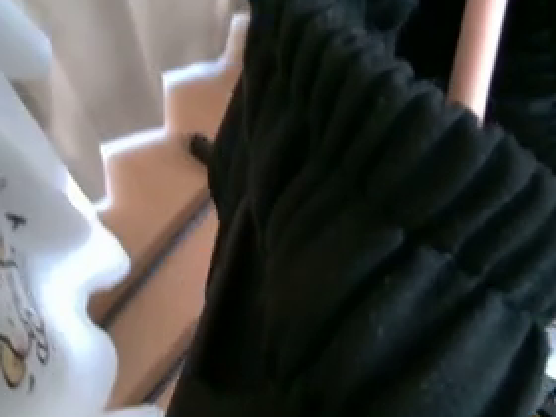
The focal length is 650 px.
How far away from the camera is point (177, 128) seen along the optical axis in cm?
127.4

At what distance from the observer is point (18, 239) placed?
590mm

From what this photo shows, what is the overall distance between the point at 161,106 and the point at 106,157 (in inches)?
5.75

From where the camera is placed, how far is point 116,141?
3.967 feet

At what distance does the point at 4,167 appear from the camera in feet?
1.790

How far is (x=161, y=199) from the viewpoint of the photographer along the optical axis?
121.5 cm

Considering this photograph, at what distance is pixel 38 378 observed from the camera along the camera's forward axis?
1.790ft

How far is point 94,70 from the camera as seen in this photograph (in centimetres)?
98.8

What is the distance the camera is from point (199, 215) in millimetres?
1208

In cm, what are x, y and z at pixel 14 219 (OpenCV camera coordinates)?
(-23.6, 1.0, 57.5)

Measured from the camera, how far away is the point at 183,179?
1233mm

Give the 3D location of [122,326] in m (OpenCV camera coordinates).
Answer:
(-0.273, 0.208, 1.124)

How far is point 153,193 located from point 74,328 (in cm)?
52.5

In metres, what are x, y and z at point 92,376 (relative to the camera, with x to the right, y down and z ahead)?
(-0.219, 0.198, 0.752)
